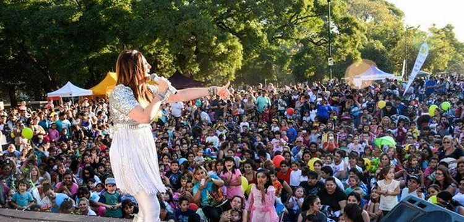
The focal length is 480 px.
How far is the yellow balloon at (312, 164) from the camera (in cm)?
785.2
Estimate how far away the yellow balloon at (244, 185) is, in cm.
695.3
